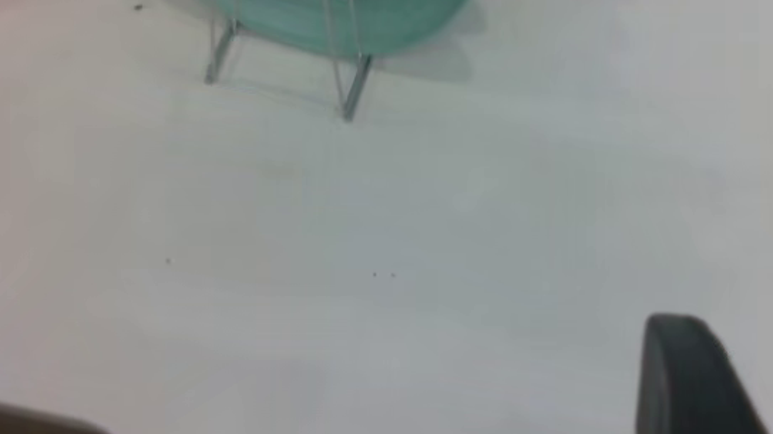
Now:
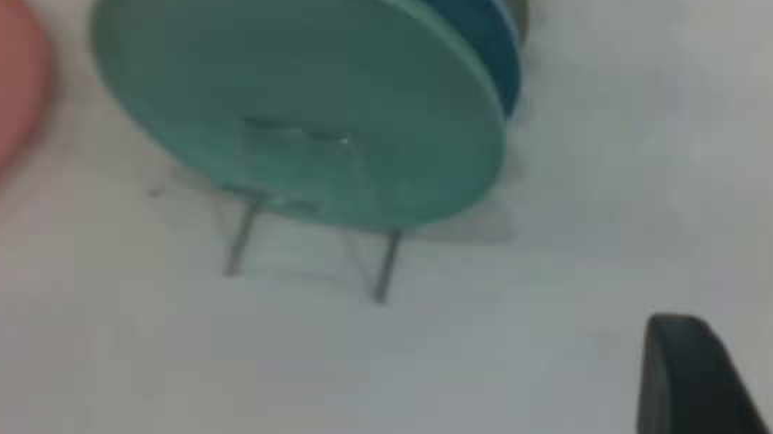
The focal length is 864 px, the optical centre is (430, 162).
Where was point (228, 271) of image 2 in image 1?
[207, 78]
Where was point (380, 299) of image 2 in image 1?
[348, 117]
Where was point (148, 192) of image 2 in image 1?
[132, 6]
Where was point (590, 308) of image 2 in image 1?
[537, 139]
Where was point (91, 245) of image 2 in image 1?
[75, 45]
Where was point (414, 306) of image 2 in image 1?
[378, 124]
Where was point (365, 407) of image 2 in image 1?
[327, 200]
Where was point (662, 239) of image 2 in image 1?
[605, 91]
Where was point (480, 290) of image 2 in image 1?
[439, 117]
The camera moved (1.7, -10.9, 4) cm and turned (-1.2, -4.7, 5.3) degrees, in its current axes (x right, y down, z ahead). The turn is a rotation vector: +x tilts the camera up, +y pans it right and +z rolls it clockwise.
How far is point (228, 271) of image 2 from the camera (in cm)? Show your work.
Match in image 1: (207, 78)
Lens distortion: small
With the camera's turn undone = (207, 78) rotated by (1.2, 4.7, -5.3) degrees = (273, 79)
Disparity in y = 79 − 271 = -192 px
Pixels from centre = 79 − 162 = -83 px
Depth = (focal length × move down − pixels from centre × move ahead) / disparity = (864 × (-10.9) − (-83) × 4) / (-192) = (-9417.6 − (-332)) / (-192) = -9085.6 / (-192) = 47.3 cm
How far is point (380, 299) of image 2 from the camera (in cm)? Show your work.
Match in image 1: (348, 117)
Lens distortion: small
With the camera's turn undone = (348, 117) rotated by (1.2, 4.7, -5.3) degrees = (414, 104)
Disparity in y = 104 − 299 = -195 px
Pixels from centre = 104 − 162 = -58 px
Depth = (focal length × move down − pixels from centre × move ahead) / disparity = (864 × (-10.9) − (-58) × 4) / (-195) = (-9417.6 − (-232)) / (-195) = -9185.6 / (-195) = 47.1 cm
